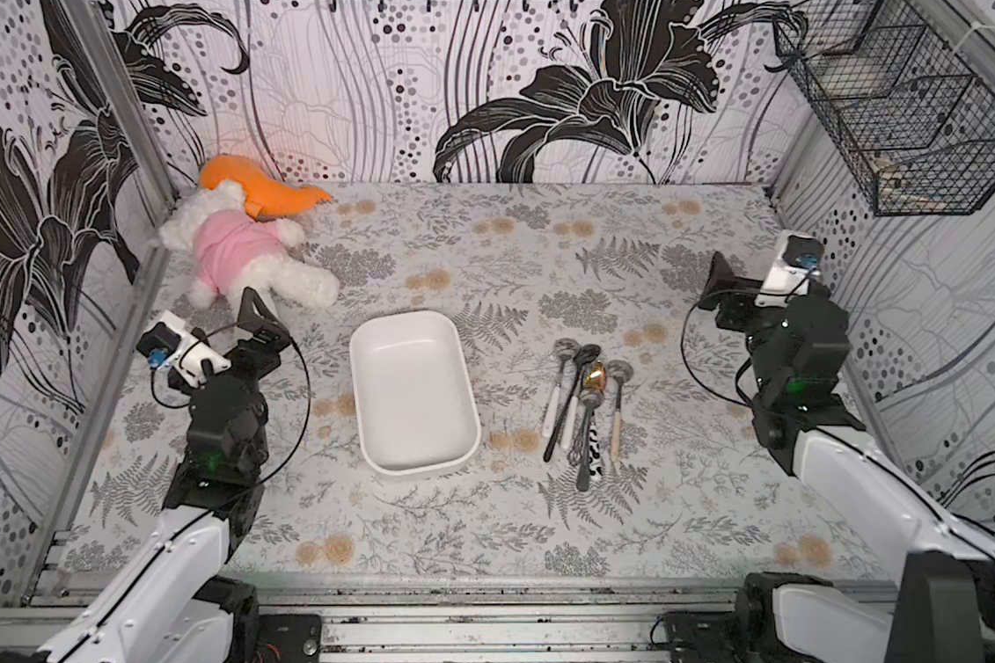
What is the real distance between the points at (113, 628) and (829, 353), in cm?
65.3
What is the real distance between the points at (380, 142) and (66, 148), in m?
0.507
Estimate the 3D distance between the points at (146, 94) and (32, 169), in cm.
28.1
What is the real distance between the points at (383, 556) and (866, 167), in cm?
75.5
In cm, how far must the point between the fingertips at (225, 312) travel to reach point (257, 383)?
11.2
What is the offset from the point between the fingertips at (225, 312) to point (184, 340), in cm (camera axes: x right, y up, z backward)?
-0.4, -1.8, 12.1
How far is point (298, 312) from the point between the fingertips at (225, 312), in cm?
25.7
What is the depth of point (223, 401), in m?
0.620
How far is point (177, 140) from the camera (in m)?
1.188
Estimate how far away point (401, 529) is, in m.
0.842
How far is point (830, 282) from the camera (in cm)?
112.4
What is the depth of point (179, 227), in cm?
107.4
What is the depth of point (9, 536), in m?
0.840
